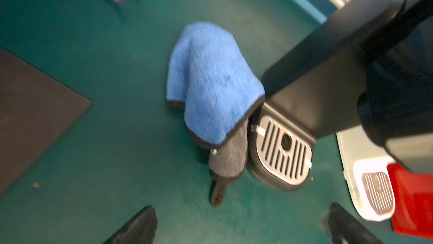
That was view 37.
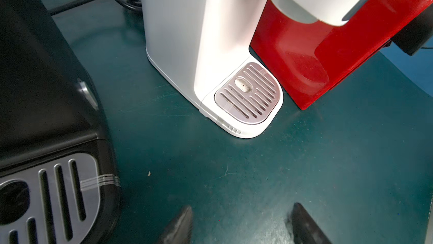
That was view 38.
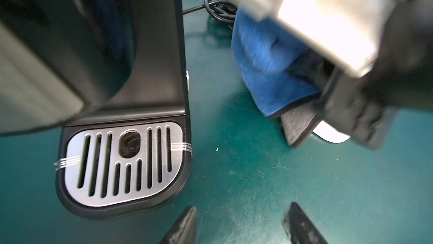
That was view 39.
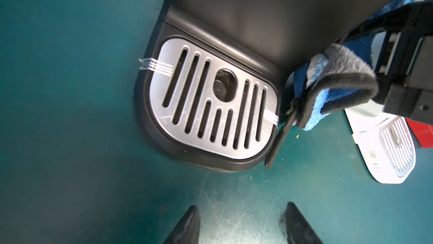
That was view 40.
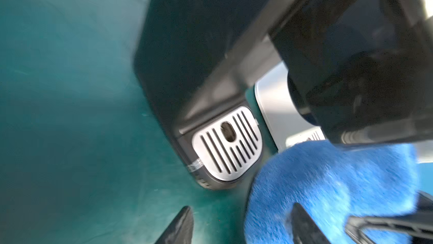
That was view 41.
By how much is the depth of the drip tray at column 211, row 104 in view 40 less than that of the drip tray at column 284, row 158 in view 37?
9.8 centimeters
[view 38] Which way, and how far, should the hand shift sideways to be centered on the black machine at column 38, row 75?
left by 12.5 centimeters
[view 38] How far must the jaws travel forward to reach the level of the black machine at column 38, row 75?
around 3.8 centimeters
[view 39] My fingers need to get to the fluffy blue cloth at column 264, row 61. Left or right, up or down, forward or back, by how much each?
right by 1.8 centimeters, up by 5.1 centimeters and forward by 7.4 centimeters
